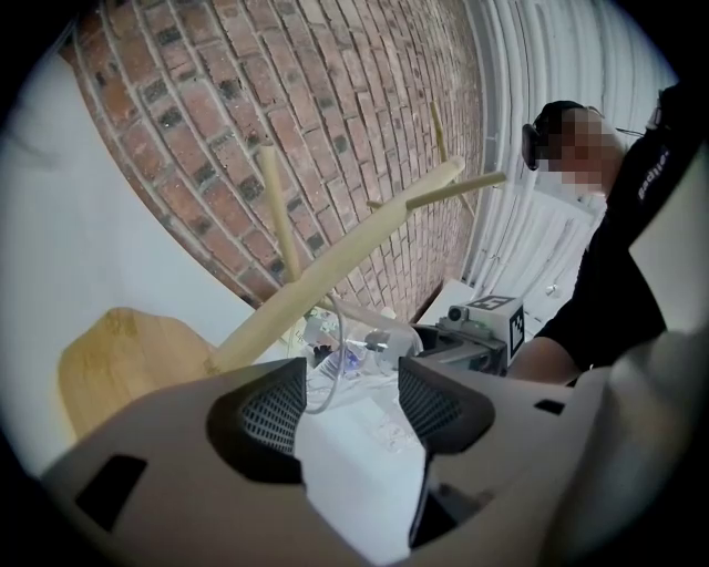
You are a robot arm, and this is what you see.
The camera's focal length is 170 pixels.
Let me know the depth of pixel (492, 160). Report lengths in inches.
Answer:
Its depth is about 40.2 inches.
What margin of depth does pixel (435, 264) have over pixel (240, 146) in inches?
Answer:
Around 37.4 inches, I think.
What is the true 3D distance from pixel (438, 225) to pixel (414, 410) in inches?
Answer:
Looks like 40.7 inches.
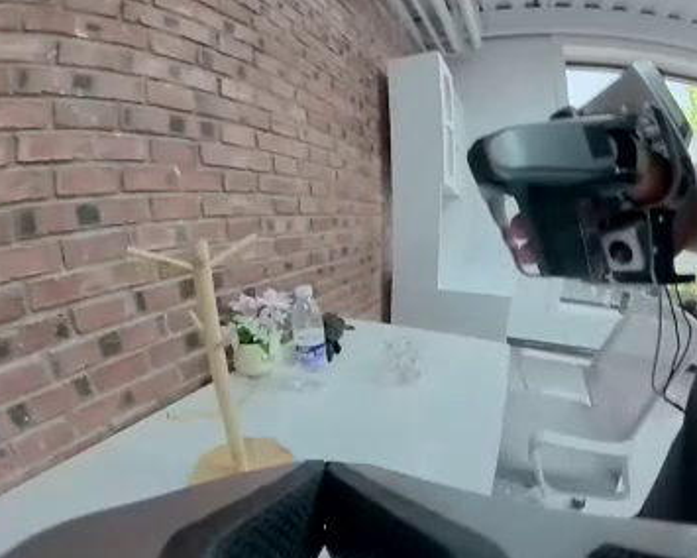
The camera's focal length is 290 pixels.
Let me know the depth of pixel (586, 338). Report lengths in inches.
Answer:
Its depth is about 94.5 inches.
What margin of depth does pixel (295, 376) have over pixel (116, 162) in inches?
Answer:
Around 9.1 inches, I think.
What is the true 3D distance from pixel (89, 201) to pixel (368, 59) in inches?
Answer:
Looks like 56.2 inches.
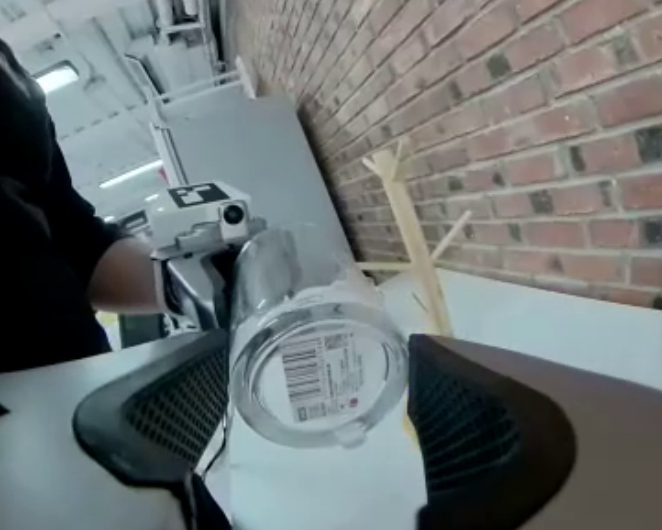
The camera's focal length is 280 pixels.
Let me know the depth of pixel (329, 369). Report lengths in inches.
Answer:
Its depth is about 3.7 inches.
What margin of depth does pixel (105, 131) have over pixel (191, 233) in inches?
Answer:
Around 91.8 inches, I think.
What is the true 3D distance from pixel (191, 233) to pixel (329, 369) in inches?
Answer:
Looks like 7.0 inches.
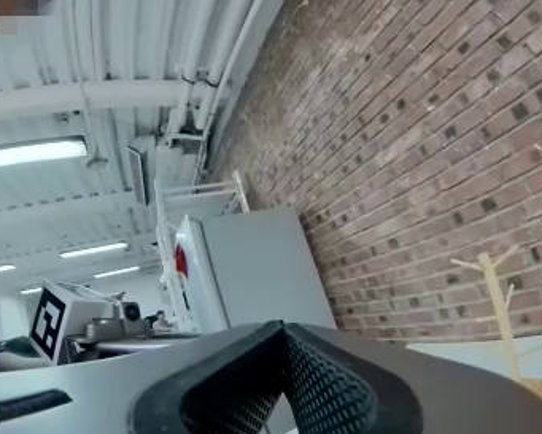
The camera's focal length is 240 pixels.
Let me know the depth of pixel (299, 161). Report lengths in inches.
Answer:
Its depth is about 48.8 inches.
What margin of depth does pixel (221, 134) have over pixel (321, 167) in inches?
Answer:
Around 42.2 inches, I think.
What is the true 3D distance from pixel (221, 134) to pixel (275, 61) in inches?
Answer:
Looks like 41.3 inches.
